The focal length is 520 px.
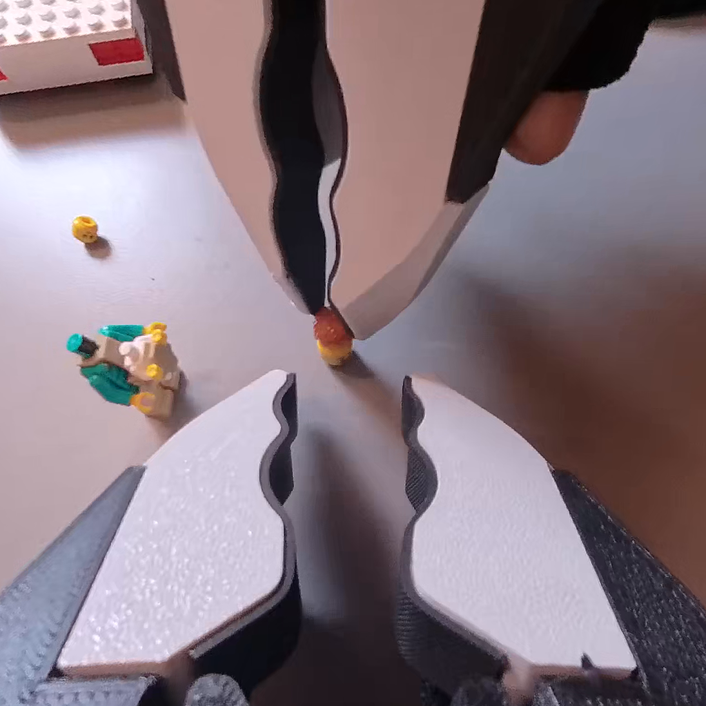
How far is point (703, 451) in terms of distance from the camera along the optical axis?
144 mm

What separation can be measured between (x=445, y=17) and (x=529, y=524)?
7.5cm

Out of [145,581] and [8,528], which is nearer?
[145,581]

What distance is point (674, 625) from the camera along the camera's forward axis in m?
0.064

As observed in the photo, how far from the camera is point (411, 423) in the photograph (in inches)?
4.60

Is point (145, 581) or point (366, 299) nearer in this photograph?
point (145, 581)

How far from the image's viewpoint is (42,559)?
0.072m

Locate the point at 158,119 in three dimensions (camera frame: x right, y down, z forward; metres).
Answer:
(-0.071, -0.082, 0.202)

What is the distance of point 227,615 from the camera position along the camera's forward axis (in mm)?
64

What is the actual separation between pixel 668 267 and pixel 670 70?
0.284 feet

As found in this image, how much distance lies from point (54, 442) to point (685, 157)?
22.6 centimetres

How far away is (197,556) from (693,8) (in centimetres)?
26.6

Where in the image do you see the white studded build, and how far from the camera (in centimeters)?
[38, 3], 19.4 centimeters

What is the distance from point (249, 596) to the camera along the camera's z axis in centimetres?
6.7

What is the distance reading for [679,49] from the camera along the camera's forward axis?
0.695 feet

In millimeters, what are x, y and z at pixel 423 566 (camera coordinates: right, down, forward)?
(10, 32, 72)

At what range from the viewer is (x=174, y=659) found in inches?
2.32
